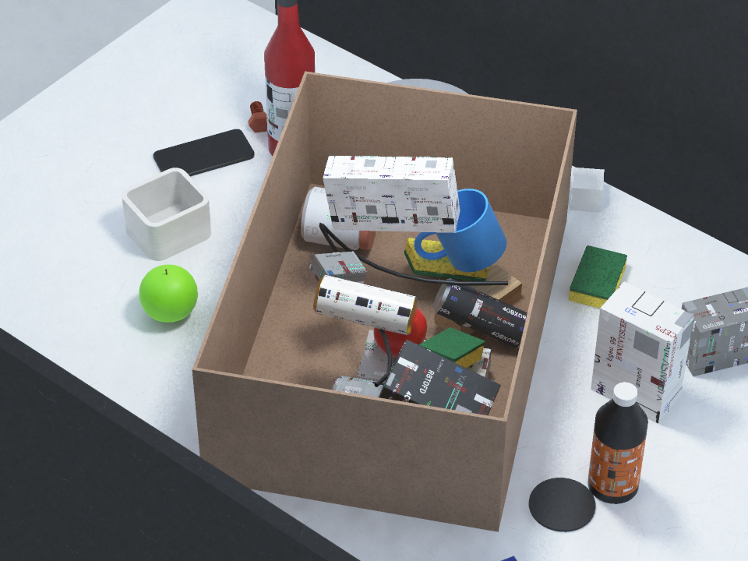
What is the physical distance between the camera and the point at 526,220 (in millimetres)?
3075

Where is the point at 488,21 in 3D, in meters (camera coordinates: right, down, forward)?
(0.190, -0.430, 3.397)

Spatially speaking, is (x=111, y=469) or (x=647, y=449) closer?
(x=111, y=469)

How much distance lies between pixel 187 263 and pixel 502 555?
2.270 feet

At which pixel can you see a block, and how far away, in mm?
(587, 189), 3062 mm

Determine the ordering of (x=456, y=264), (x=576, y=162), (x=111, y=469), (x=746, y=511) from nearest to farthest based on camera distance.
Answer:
(x=111, y=469) < (x=746, y=511) < (x=456, y=264) < (x=576, y=162)

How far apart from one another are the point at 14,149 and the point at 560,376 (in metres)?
0.948

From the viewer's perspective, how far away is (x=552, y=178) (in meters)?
3.018

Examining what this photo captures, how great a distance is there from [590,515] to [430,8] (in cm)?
112.0

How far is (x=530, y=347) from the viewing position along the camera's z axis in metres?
2.722

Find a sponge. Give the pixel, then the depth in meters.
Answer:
(456, 347), 2.757 meters

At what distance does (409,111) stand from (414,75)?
2.050 feet

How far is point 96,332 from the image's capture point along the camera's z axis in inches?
114.78

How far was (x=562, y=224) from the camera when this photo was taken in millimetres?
3004

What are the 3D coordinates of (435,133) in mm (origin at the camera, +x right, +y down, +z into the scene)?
(90, -216, 3005)

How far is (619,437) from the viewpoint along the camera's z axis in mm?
2606

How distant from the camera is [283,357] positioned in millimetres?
2878

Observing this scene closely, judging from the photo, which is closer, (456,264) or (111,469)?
(111,469)

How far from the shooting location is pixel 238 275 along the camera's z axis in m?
2.726
